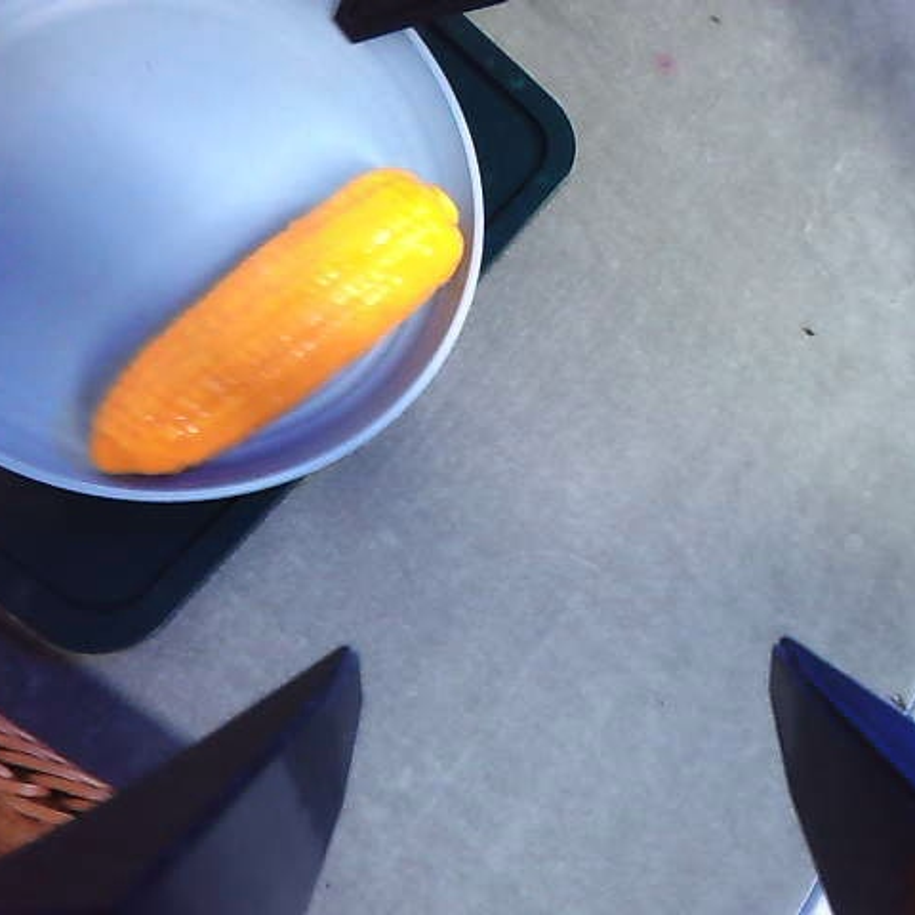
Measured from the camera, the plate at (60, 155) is 28.4 cm away.
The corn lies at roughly 26.0 cm from the camera.
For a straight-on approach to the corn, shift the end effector 8.8 cm left and 1.9 cm up.
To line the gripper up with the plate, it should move 16.7 cm left and 6.4 cm up.
